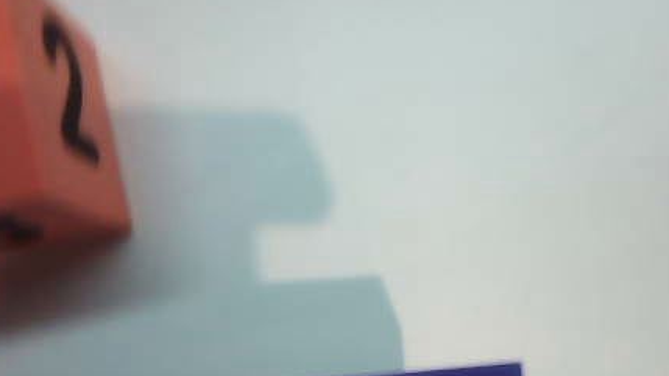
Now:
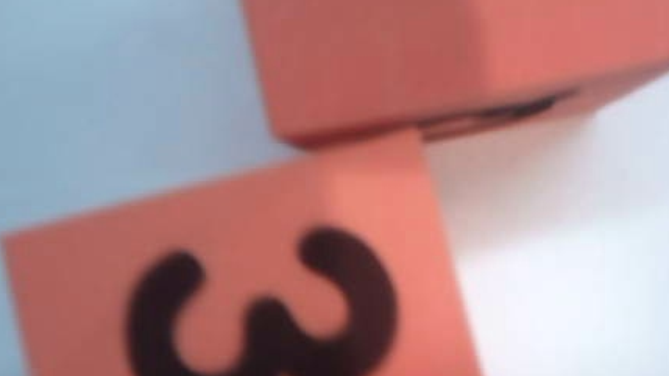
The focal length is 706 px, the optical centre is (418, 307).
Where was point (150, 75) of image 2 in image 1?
out of view
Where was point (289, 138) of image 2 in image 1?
out of view
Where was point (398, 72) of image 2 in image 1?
out of view
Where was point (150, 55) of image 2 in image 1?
out of view
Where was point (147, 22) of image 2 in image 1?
out of view
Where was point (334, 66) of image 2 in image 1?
out of view
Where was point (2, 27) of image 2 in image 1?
out of view
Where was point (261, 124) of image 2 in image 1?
out of view
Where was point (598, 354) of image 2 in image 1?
out of view
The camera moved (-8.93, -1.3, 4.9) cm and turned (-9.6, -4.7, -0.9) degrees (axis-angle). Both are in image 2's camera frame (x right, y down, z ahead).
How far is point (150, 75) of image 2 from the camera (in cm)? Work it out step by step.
Same point in image 1: out of view, so can't triangulate
Depth by eye ≈ 12.6 cm
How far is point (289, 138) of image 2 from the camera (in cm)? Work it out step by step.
Same point in image 1: out of view, so can't triangulate
Depth by eye ≈ 8.0 cm
